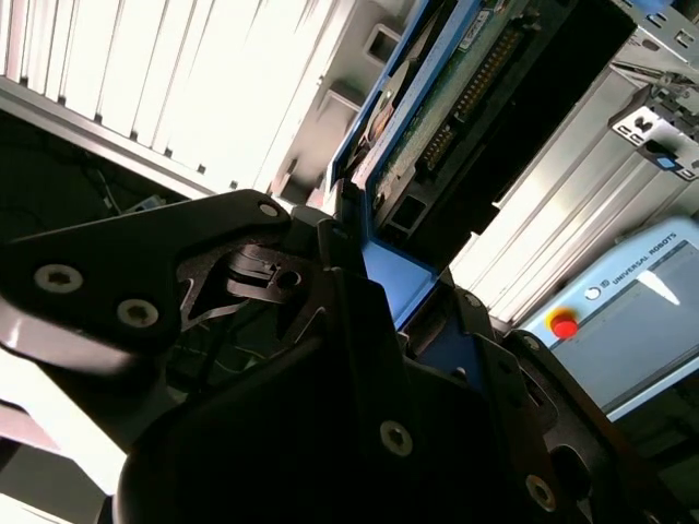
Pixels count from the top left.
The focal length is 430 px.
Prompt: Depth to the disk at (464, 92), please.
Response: about 11.6 cm

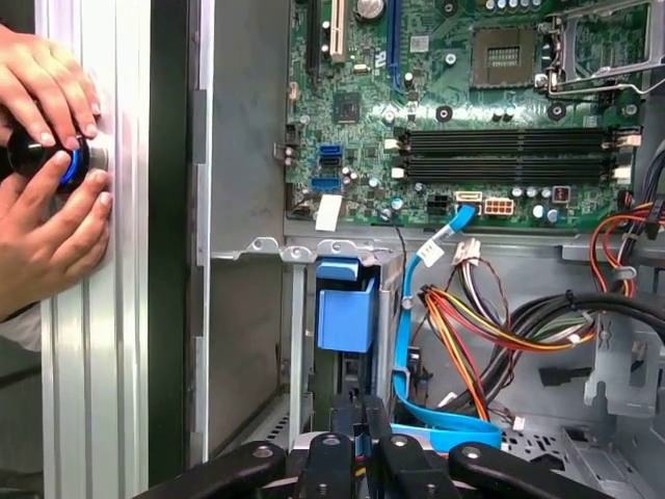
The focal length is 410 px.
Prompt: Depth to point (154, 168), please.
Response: about 17.7 cm

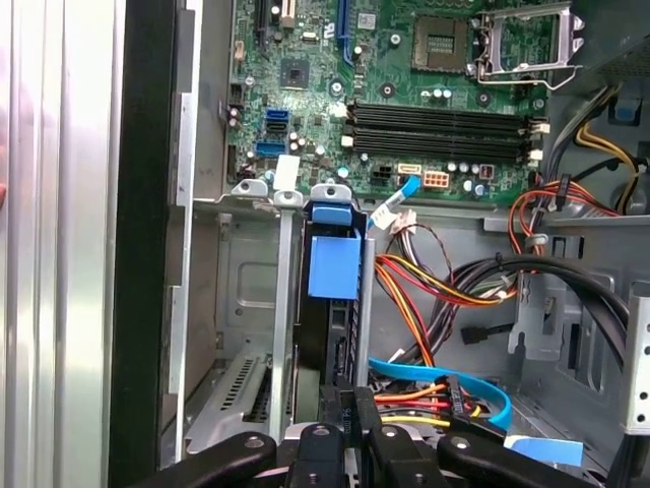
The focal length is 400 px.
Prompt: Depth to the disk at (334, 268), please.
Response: about 17.2 cm

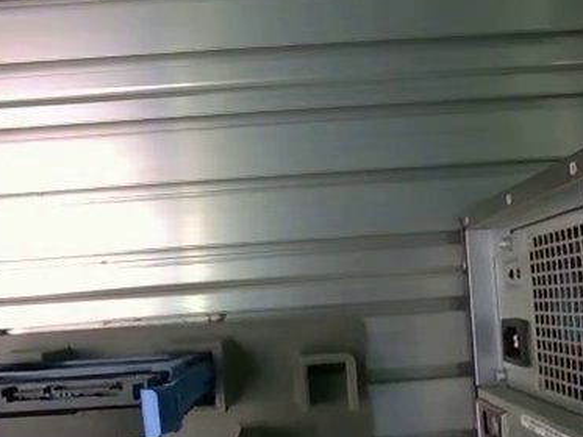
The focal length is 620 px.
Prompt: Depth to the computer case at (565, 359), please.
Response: about 25.9 cm

